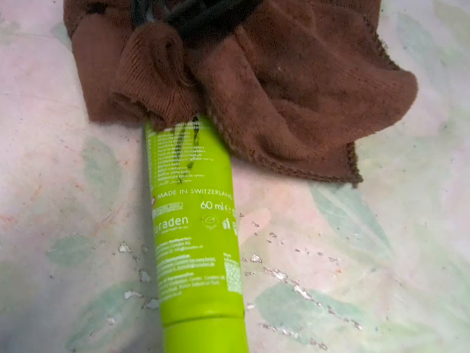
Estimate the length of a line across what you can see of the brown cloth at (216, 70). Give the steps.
True size ≈ 16.2 cm
Edges: (77, 70), (405, 70)
Size in the image = 405 - 77 = 328 px
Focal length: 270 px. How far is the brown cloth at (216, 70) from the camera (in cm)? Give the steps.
Distance from the camera = focal length * true size / size in the image = 270 * 16.2 / 328 = 13.3 cm
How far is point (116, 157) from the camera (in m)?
0.134
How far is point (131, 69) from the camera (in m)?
0.108
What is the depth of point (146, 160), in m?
0.134
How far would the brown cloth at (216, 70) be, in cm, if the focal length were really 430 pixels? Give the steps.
Distance from the camera = focal length * true size / size in the image = 430 * 16.2 / 328 = 21.2 cm
